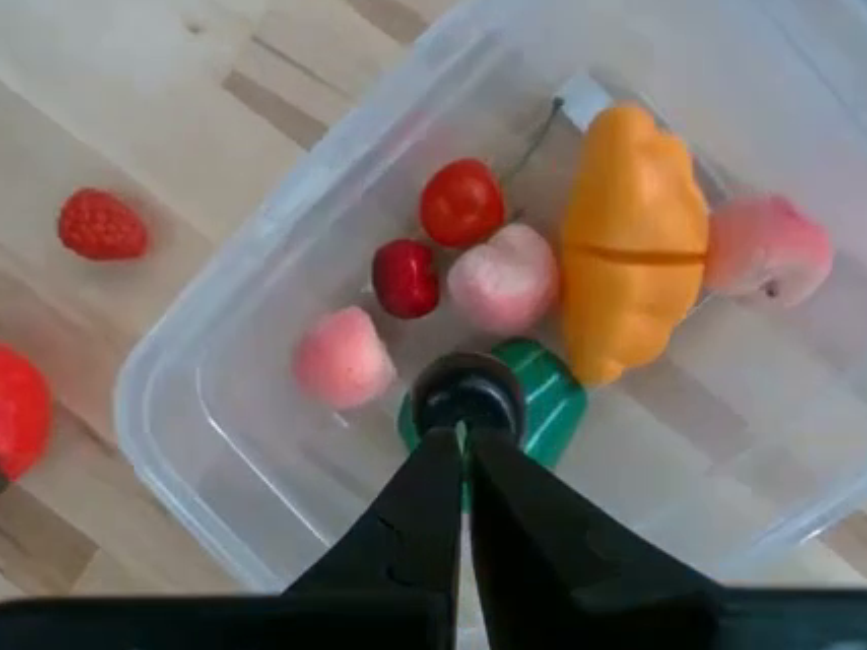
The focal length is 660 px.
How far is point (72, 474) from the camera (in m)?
0.26
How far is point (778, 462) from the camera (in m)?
0.22
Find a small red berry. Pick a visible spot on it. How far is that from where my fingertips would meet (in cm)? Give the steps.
Where the fingertips would meet: pixel (471, 457), depth ≈ 10.9 cm
Small red berry: pixel (102, 230), depth ≈ 21.4 cm
Ahead = object depth − fingertip depth = 21.4 − 10.9 = 10.5 cm
Right of the fingertips ≈ -11.0 cm
Down from the fingertips ≈ -5.6 cm
Distance = √(ahead² + right² + down²) = √(10.5² + (-11.0)² + (-5.6)²) = 16.2 cm
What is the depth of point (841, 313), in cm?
20.1
